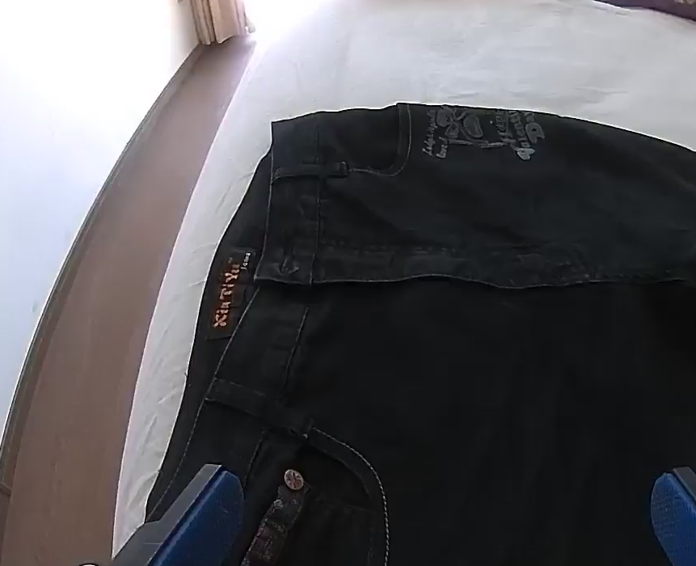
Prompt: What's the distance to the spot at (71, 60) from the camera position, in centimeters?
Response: 142.9 centimeters

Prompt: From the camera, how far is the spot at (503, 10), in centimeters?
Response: 76.9 centimeters

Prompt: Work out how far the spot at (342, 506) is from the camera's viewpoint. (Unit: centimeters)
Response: 23.4 centimeters

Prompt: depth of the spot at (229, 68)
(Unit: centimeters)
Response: 226.1 centimeters

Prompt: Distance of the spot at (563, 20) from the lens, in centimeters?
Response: 73.7 centimeters

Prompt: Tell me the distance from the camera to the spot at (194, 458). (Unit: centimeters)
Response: 25.5 centimeters

